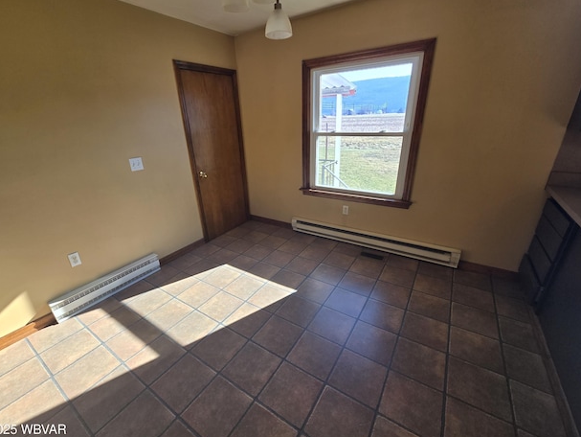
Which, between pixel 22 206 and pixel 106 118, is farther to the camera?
pixel 106 118

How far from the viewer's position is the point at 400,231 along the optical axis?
276 centimetres

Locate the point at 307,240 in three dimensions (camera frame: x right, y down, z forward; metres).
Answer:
(0.22, 0.28, 3.23)

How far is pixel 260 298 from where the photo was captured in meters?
2.21

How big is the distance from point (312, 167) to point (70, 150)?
2290mm

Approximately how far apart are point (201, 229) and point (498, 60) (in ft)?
10.6

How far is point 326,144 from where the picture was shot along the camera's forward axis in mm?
2945

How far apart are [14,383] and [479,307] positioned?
327cm

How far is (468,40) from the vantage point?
201 cm

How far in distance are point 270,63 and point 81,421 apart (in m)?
3.38

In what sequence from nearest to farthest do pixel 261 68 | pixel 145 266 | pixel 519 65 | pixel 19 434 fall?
pixel 19 434 → pixel 519 65 → pixel 145 266 → pixel 261 68

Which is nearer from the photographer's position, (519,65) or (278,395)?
(278,395)

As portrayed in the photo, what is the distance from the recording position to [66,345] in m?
1.79

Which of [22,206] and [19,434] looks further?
[22,206]

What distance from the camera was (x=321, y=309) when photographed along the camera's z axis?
2.07m

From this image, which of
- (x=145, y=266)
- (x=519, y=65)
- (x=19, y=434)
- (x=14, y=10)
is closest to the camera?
(x=19, y=434)

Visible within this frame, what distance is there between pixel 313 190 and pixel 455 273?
5.59 feet

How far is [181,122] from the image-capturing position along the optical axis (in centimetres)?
270

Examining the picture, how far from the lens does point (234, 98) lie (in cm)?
323

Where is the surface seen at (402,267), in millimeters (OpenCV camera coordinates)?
(1126, 500, 2592)

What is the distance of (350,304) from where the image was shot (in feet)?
6.96

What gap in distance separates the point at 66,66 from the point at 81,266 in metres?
1.57

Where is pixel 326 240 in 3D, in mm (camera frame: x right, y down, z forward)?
(454, 275, 3211)
